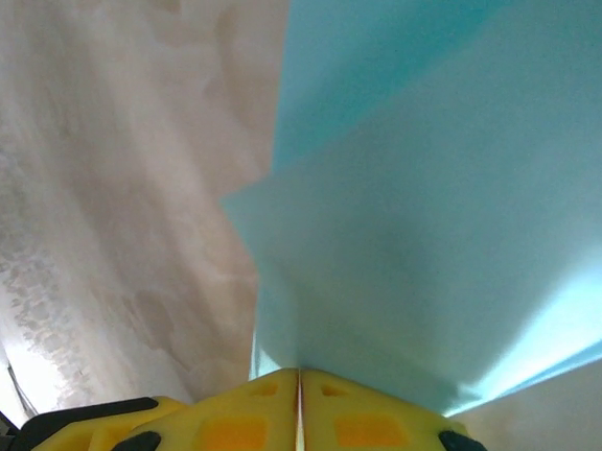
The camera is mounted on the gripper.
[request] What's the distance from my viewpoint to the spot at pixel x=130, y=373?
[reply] 19.0 centimeters from the camera.
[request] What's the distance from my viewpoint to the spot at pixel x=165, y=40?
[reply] 9.2 centimeters from the camera.
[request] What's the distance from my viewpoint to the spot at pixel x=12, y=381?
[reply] 61.4 centimeters from the camera.
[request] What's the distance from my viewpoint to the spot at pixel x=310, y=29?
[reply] 6.5 centimeters from the camera.
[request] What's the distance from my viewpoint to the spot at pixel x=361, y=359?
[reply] 7.6 centimeters from the camera.
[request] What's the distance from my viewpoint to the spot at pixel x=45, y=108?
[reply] 15.8 centimeters from the camera.
